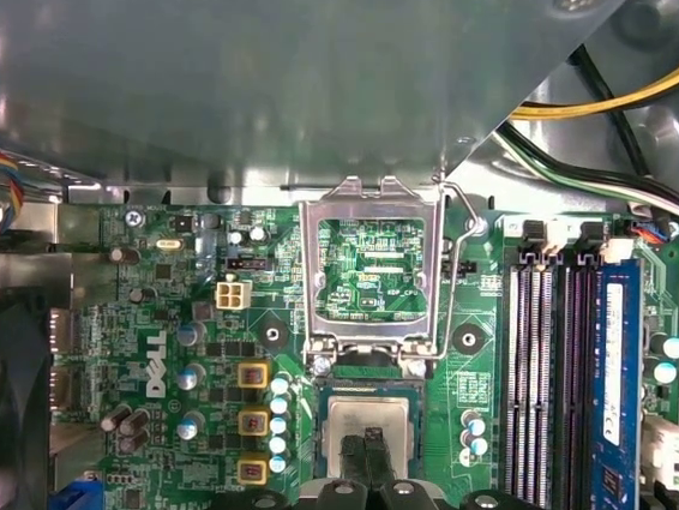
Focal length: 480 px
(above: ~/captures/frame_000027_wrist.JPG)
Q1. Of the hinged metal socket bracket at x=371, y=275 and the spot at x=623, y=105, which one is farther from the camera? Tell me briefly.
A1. the hinged metal socket bracket at x=371, y=275

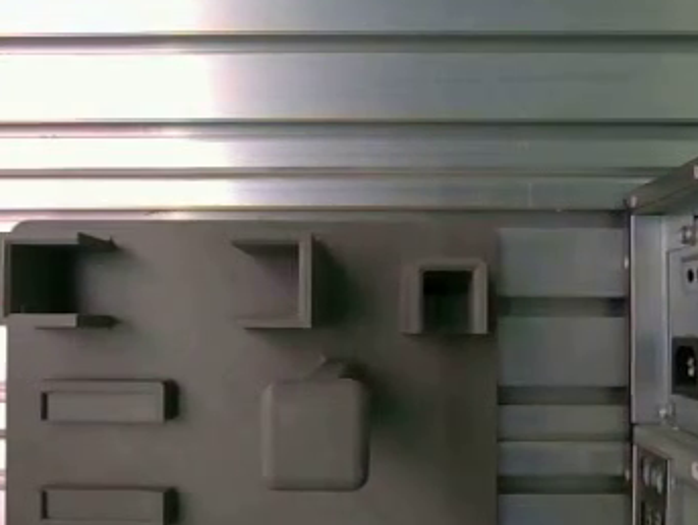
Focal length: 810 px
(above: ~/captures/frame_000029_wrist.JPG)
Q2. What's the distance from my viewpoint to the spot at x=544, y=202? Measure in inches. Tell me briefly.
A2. I'd say 14.4 inches.

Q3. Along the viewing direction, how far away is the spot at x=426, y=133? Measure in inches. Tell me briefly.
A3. That's 14.6 inches.

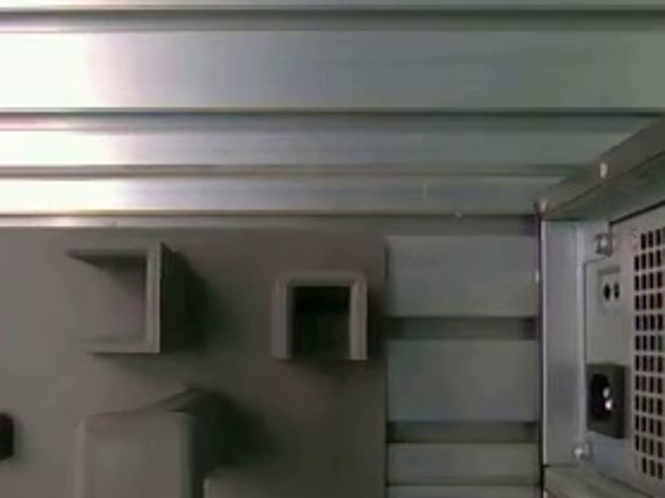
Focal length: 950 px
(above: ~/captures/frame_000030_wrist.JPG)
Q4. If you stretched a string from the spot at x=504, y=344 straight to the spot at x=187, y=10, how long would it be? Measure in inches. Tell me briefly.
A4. 7.0 inches

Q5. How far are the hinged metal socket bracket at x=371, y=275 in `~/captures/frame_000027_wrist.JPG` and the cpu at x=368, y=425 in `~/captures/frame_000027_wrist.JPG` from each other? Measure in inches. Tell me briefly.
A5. Straight line: 2.2 inches.

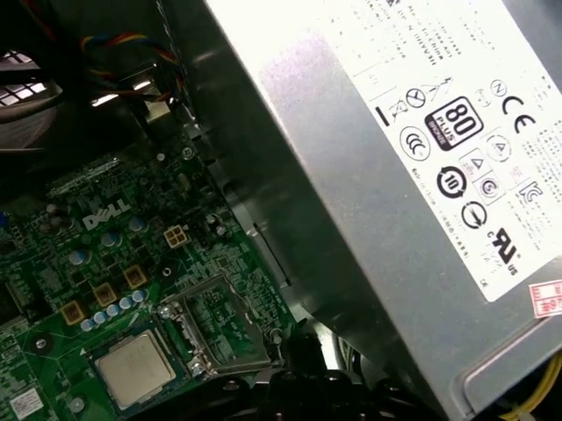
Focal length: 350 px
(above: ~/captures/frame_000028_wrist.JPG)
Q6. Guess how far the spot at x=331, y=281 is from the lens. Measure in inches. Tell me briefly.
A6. The depth is 4.0 inches.

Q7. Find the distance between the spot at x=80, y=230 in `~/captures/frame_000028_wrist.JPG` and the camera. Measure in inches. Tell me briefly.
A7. The spot at x=80, y=230 in `~/captures/frame_000028_wrist.JPG` sits about 7.7 inches away.

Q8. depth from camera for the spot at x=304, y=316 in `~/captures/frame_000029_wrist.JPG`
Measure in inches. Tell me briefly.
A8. Somewhere near 12.5 inches.

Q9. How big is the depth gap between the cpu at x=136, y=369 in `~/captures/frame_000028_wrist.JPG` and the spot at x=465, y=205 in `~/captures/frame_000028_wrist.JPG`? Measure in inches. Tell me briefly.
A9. Roughly 4.4 inches farther from the camera.

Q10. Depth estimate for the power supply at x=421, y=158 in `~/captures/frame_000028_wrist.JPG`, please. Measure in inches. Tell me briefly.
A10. Somewhere near 2.9 inches.

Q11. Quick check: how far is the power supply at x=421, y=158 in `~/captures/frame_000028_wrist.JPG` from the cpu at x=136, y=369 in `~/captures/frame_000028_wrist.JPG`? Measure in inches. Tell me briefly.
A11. They're about 7.2 inches apart.

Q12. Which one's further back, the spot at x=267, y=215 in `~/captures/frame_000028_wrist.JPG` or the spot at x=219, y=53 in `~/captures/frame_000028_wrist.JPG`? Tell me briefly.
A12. I think the spot at x=267, y=215 in `~/captures/frame_000028_wrist.JPG`.

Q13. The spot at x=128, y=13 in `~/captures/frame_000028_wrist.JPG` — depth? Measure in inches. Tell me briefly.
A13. Close to 5.1 inches.

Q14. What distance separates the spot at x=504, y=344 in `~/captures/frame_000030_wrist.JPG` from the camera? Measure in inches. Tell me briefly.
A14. Looks like 14.3 inches.

